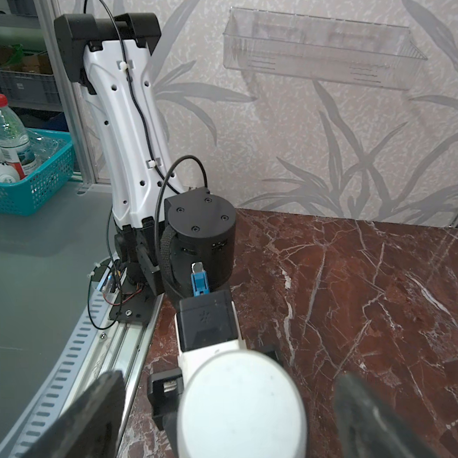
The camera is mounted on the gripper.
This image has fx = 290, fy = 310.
Q: Estimate depth: the white cap seen at 241,427.
A: 0.085 meters.
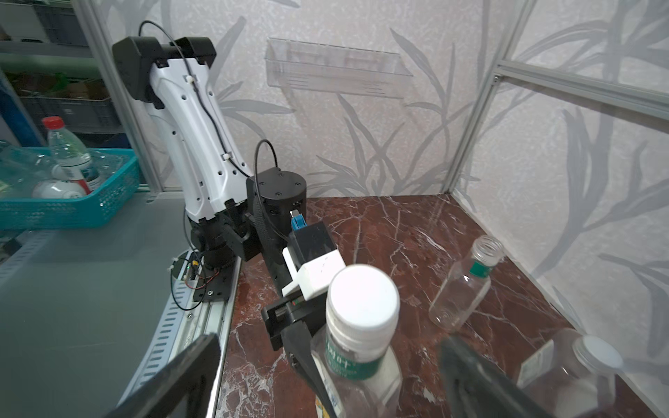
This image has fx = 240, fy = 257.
Q: Estimate depth: the white bottle cap seen at 363,295.
A: 0.127 meters.
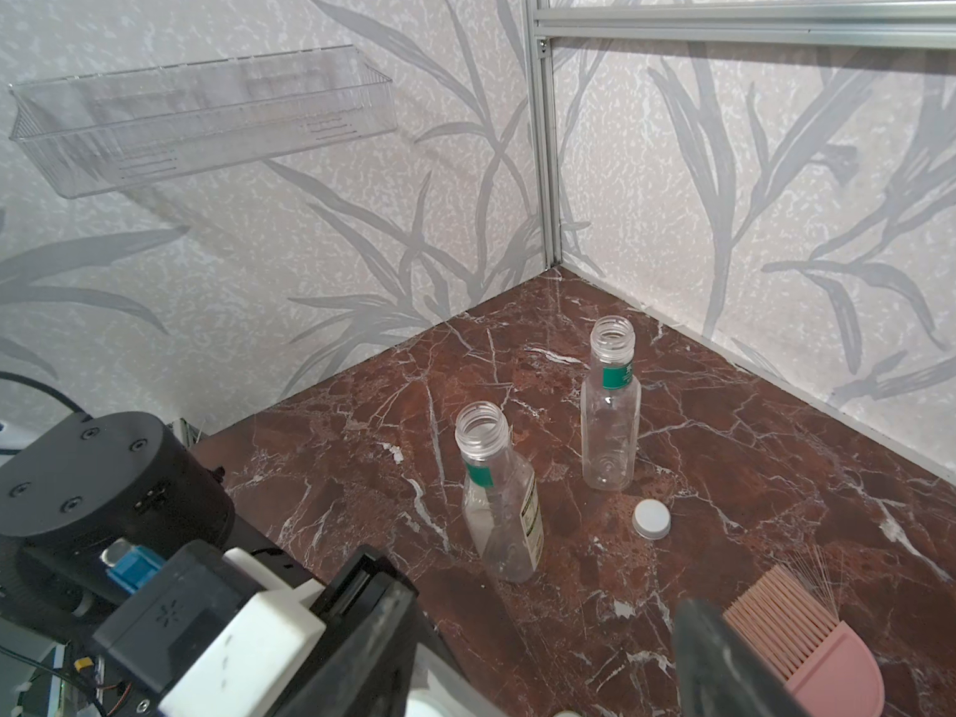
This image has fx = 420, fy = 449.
Q: Estimate depth: the pink brush.
A: 0.366 meters.
